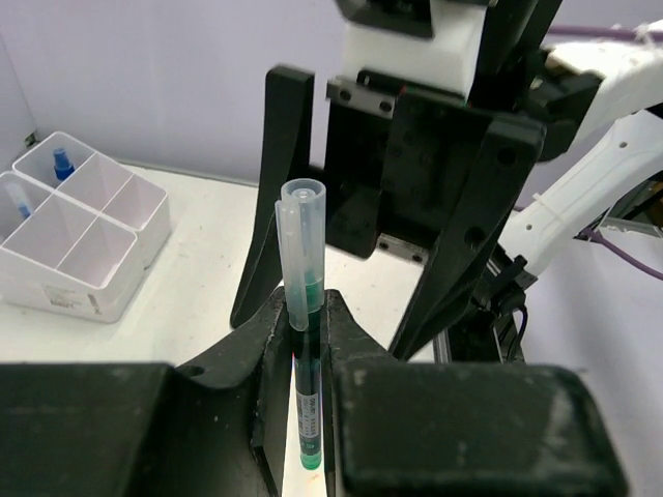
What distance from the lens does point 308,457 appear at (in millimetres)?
179

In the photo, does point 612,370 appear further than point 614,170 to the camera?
Yes

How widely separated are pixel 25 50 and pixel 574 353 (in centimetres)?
97.4

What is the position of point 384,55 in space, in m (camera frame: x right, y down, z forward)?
(0.026, -0.083, 0.170)

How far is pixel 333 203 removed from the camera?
21.9cm

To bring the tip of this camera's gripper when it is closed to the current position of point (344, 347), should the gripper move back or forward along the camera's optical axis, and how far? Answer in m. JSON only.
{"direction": "back", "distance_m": 0.059}

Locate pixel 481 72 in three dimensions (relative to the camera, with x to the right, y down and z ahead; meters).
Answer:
(0.067, -0.076, 0.172)

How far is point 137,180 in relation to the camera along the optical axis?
0.57m

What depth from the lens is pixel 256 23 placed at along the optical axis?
594 millimetres

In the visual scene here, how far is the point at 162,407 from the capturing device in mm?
41

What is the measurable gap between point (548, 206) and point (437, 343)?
0.23 meters

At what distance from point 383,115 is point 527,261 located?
34.7 centimetres

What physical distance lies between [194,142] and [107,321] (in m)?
0.38

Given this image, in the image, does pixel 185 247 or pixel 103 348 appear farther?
pixel 185 247

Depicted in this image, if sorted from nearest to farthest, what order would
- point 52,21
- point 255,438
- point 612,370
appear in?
point 255,438 → point 612,370 → point 52,21

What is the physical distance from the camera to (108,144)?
764 millimetres

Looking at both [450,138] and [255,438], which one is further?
[450,138]

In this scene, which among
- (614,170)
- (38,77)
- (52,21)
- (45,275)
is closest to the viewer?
(614,170)

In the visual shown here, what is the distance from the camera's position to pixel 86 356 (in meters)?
0.47

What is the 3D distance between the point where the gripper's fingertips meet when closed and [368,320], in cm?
42.7

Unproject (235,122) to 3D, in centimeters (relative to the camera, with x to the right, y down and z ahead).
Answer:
(-15.3, -22.6, 70.7)

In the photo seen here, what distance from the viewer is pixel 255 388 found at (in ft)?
0.24

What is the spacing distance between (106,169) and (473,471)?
2.066ft

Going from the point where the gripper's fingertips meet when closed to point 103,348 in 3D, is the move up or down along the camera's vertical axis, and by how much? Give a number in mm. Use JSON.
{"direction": "down", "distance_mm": 97}

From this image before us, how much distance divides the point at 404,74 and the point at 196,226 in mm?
528

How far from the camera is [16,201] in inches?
18.37

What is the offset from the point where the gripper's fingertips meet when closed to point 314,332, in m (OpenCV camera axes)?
(0.002, 0.009, -0.020)
